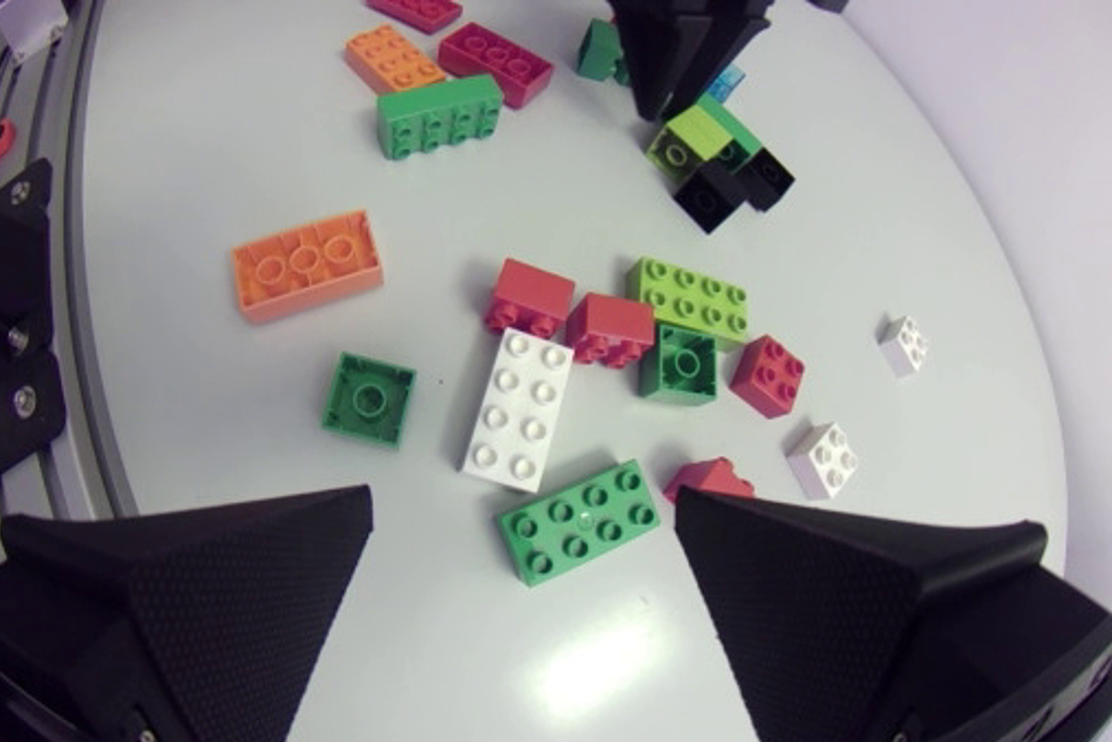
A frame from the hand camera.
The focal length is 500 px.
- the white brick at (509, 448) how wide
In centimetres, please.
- 3.0 centimetres
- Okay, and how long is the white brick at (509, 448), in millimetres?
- 62 millimetres
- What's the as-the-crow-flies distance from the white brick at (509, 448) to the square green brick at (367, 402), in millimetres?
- 60 millimetres
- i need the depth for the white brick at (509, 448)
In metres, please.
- 0.196 metres
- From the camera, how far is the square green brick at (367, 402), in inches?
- 7.6 inches
